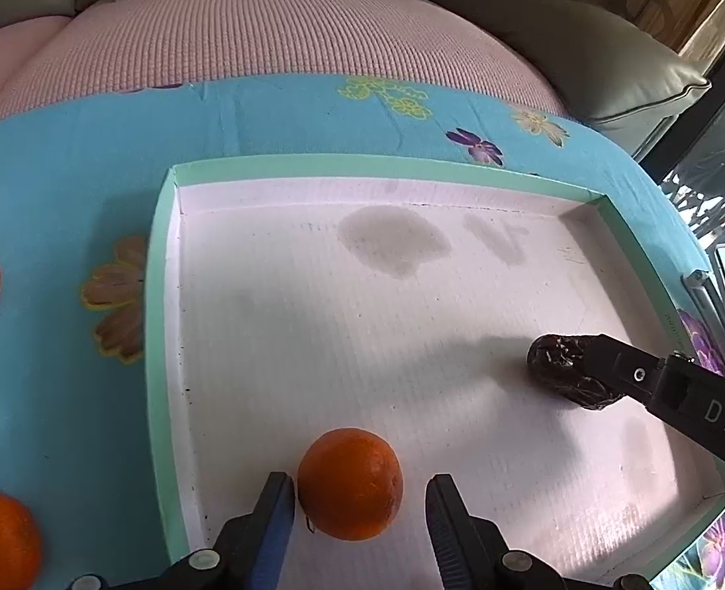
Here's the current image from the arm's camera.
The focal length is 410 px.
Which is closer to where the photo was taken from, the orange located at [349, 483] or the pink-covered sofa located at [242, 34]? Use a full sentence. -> Between the orange located at [349, 483] and the pink-covered sofa located at [242, 34], the one more in the foreground is the orange.
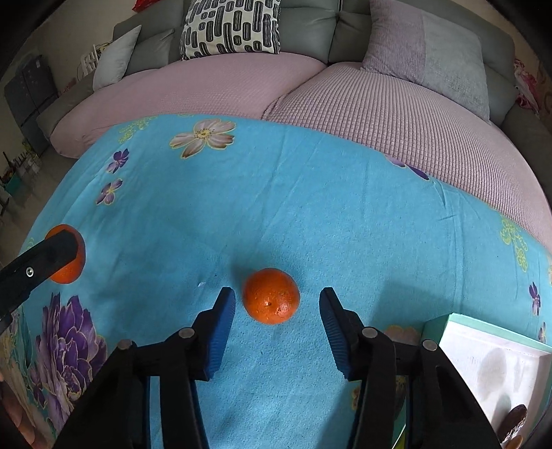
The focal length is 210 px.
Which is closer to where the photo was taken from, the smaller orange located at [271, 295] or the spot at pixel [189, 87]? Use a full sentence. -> Between the smaller orange located at [271, 295] and the spot at pixel [189, 87], the one more in the foreground is the smaller orange located at [271, 295].
